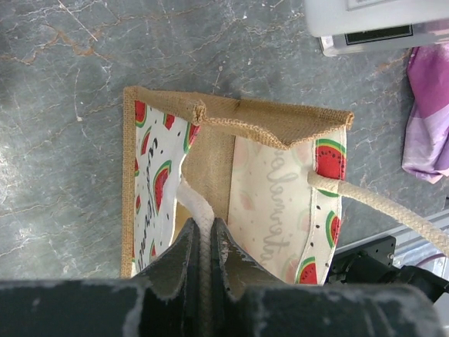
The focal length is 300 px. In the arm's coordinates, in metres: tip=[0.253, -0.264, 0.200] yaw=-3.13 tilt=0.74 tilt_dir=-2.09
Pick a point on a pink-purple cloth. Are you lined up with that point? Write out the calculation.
Pink-purple cloth: at (429, 108)
Spot straight below the gripper: (142, 170)
Gap right in the picture ≈ 0.411 m
Gap up in the picture ≈ 0.050 m
Picture right, in the arm's axes = (cos(yaw), sin(yaw)) = (cos(-3.13), sin(-3.13)) = (-1.000, -0.012)
Picture up, in the arm's axes = (-sin(yaw), cos(yaw)) = (0.012, -1.000)
Move = gap right × picture right + gap up × picture up = 0.411 × (-1.000, -0.012) + 0.050 × (0.012, -1.000) = (-0.410, -0.055) m
Target = tip + move = (0.253, -0.264) + (-0.410, -0.055) = (-0.157, -0.319) m
Length of the move = √((-0.410)² + (-0.055)²) = 0.414 m
Lined up (within 0.02 m)? 0.414 ≥ 0.02, so no
